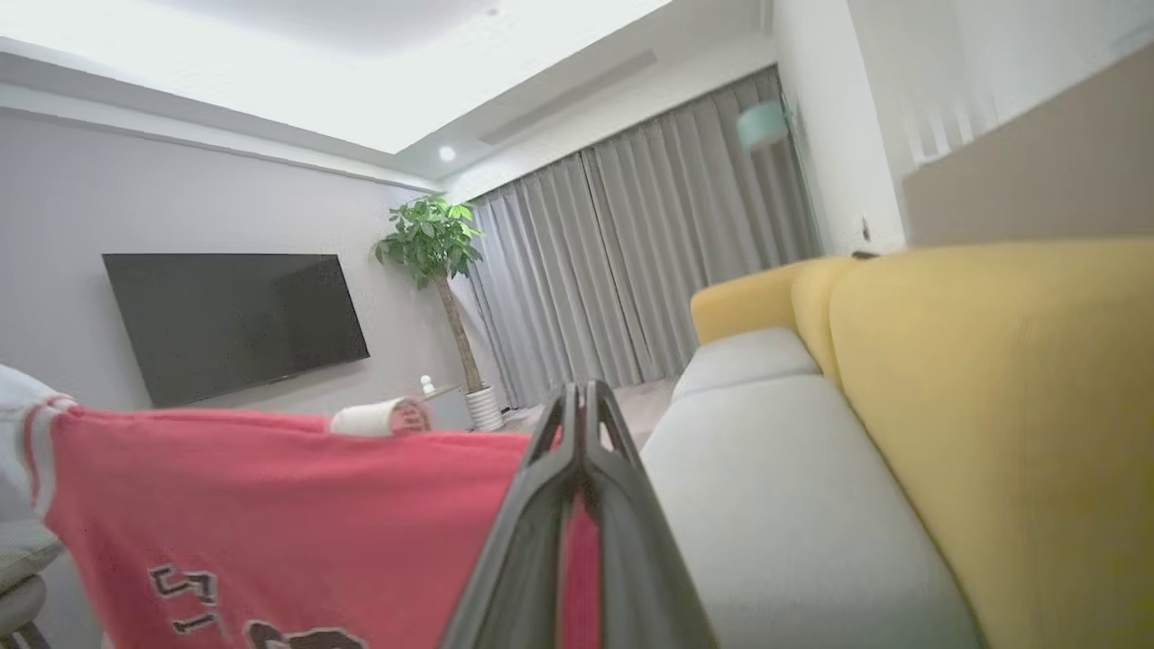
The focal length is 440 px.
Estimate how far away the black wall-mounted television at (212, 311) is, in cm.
224.0
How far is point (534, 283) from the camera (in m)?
3.962
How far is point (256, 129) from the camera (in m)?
2.525
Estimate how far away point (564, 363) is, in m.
3.998
